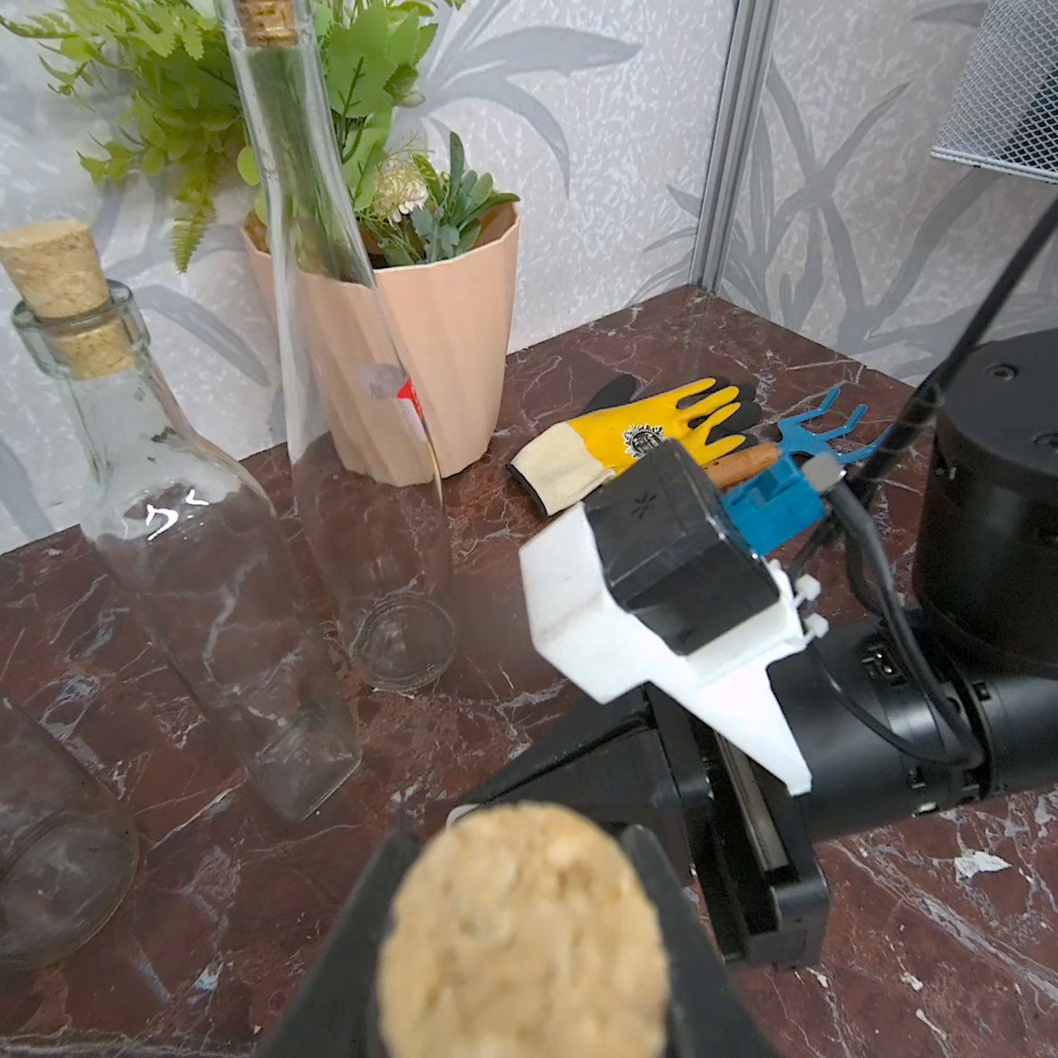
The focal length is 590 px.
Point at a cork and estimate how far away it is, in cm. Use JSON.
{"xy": [522, 960], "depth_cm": 6.2}
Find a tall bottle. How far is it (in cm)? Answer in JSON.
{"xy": [363, 465], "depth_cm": 27.0}
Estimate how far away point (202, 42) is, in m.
0.299
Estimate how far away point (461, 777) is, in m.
0.340
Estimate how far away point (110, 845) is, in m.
0.285
